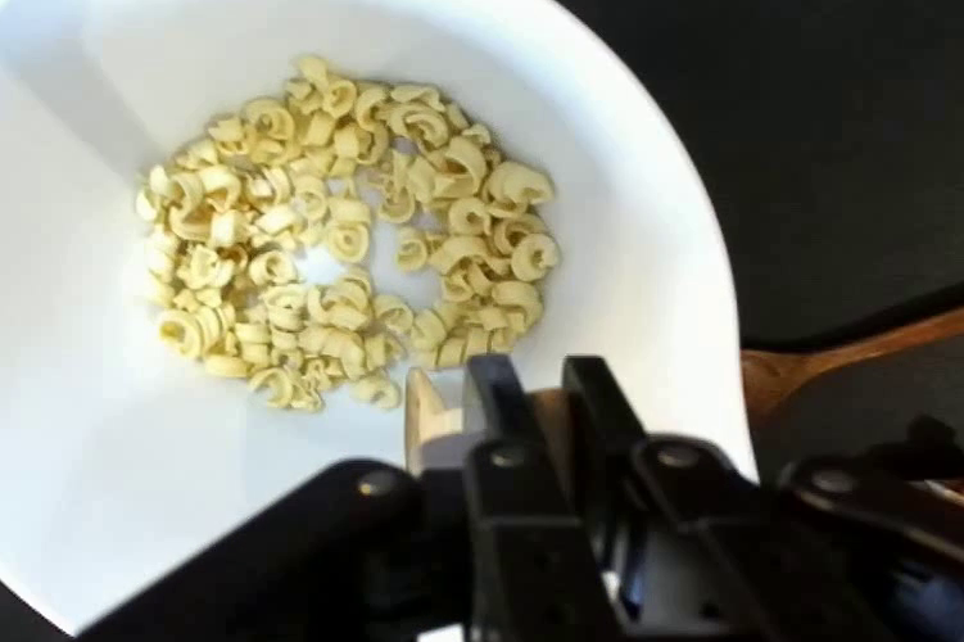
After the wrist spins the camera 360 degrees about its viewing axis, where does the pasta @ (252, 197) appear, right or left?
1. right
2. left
2
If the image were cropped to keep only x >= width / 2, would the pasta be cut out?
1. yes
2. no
1
